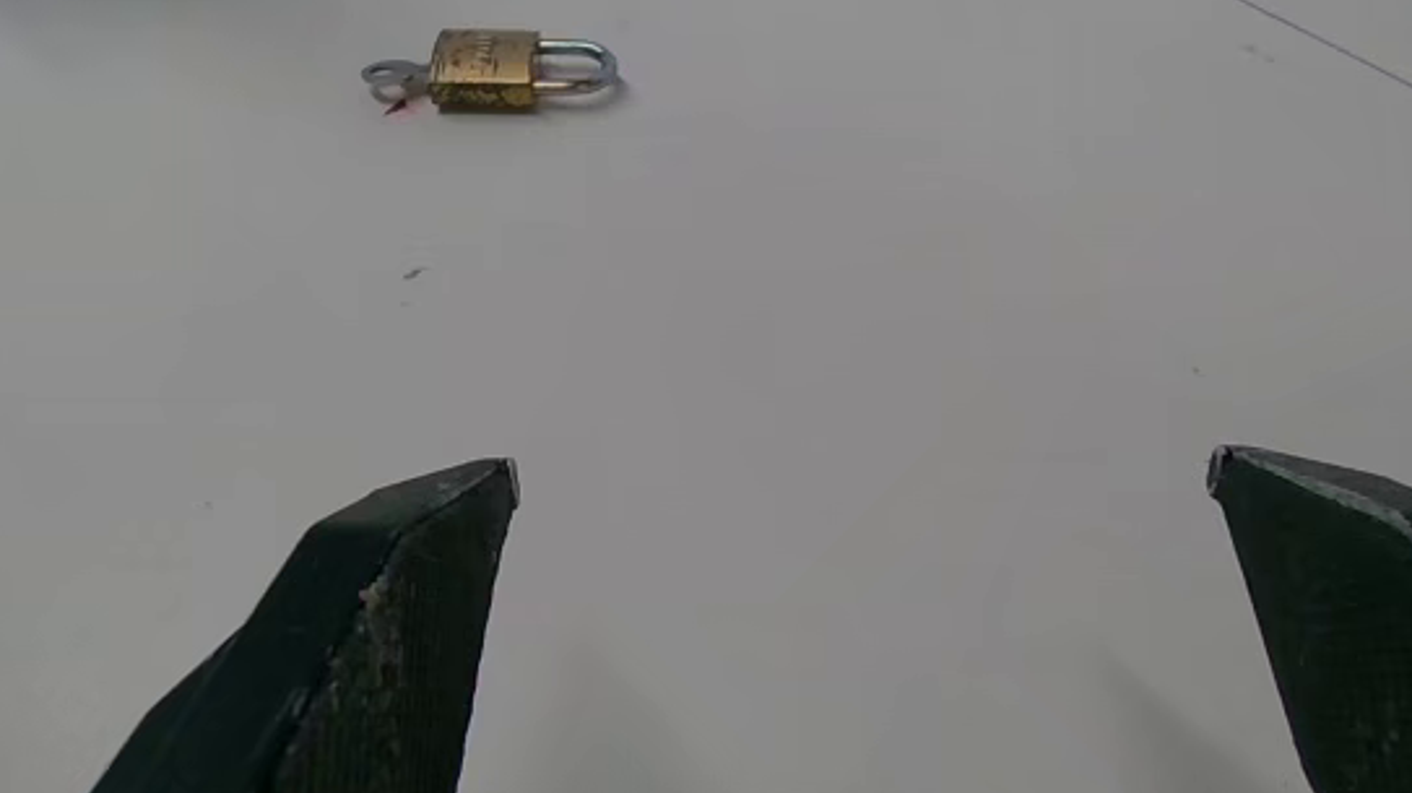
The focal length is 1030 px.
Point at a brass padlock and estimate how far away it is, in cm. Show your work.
Pixel: (482, 71)
Edge pixels: (365, 70), (617, 70)
Span in pixels = 617 - 365 = 252 px
Real span: about 6.1 cm
Depth = focal length * real span / span in pixels = 1030 * 6.1 / 252 = 24.9 cm
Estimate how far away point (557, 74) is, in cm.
24.5
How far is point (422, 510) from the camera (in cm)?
7.9
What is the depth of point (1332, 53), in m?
0.281
